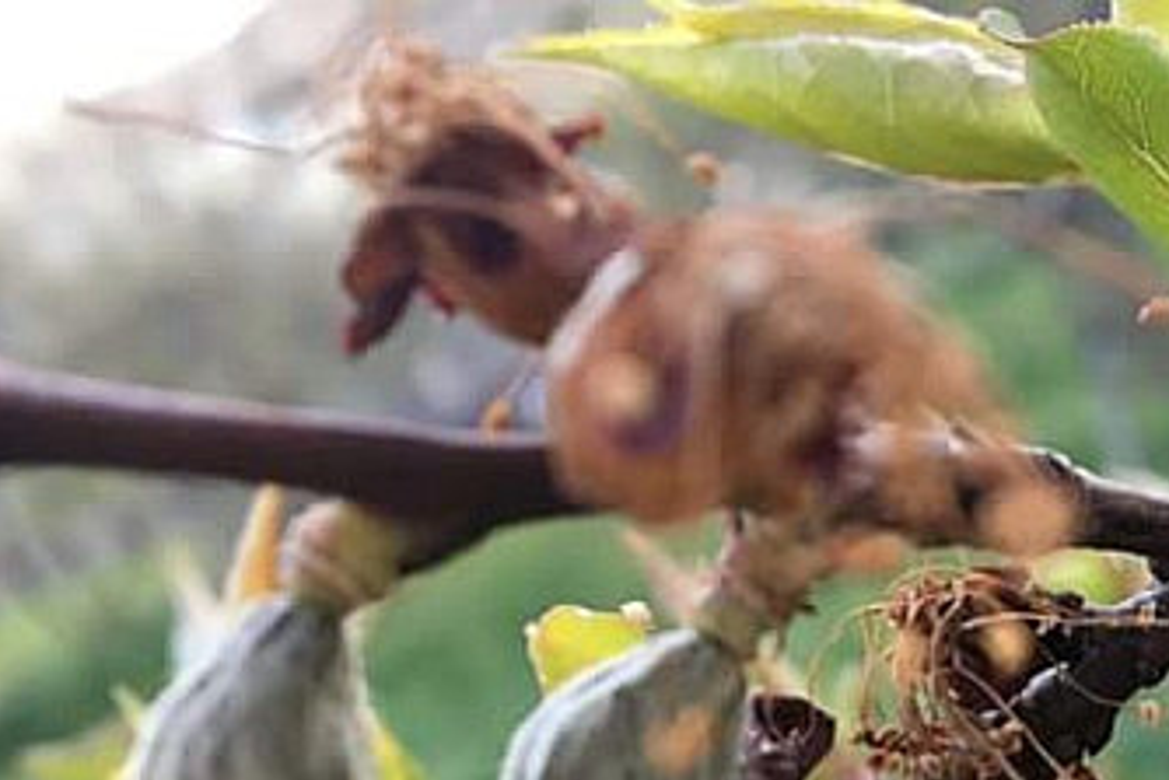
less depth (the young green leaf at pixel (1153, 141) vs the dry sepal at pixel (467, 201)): the dry sepal
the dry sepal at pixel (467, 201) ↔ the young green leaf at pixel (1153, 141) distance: 3.3 cm
